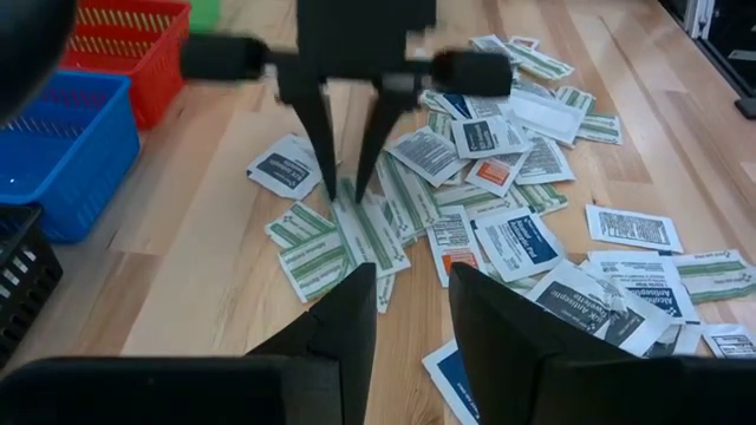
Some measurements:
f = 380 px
In the camera image, if the gripper moves a little to the left, is it moving toward or away from the green-striped packet seen at (300,224)?

toward

Fill the blank with left or right so the sentence is correct for the camera view: 'The gripper is not to the ___ of the green-striped packet seen at (300,224).'

left

Which direction, left or right, would a camera pan that heads toward the black bin seen at (30,266)?

left

To push the black bin seen at (30,266) off the farther of the photo's left and right edges, which side of it do I poke, left or right?

left

